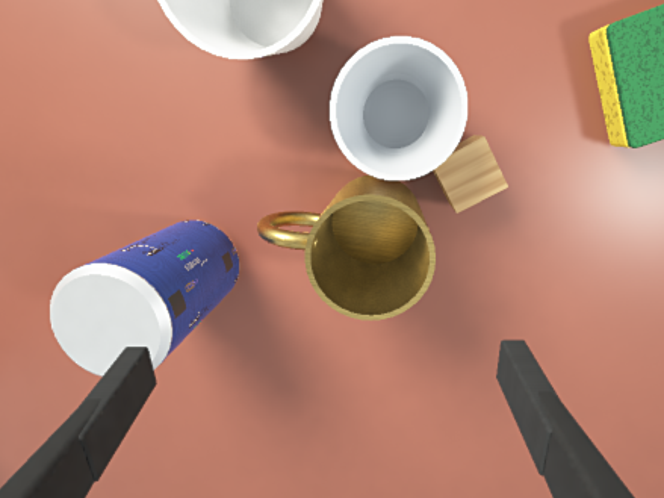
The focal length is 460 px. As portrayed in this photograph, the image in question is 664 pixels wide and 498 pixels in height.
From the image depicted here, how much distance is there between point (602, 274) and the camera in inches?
12.73

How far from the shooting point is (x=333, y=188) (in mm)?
331

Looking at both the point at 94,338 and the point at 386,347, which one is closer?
the point at 94,338

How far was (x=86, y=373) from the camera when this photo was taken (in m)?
0.397

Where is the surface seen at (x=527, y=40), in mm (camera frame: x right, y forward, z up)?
(125, 292, 134)

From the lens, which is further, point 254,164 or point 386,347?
point 386,347

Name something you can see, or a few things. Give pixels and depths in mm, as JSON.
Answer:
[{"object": "mug", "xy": [362, 249], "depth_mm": 336}, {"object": "can", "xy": [144, 294], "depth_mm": 234}, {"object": "cube", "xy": [469, 174], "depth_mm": 283}, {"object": "cup", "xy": [398, 108], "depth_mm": 308}]

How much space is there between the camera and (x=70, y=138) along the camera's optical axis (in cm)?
34.5

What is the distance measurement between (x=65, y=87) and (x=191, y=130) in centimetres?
9.4

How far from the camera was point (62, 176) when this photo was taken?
0.354 metres

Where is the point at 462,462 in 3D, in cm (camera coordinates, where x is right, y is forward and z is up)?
(11.0, 37.7, -17.9)

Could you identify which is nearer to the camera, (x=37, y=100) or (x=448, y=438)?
(x=37, y=100)

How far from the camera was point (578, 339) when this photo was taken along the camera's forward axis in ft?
1.108

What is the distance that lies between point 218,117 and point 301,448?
0.277 metres

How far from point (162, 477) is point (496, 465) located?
11.60 inches

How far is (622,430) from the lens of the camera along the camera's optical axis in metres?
0.352

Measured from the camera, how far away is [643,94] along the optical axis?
0.867 ft

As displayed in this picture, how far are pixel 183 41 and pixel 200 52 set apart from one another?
13 millimetres
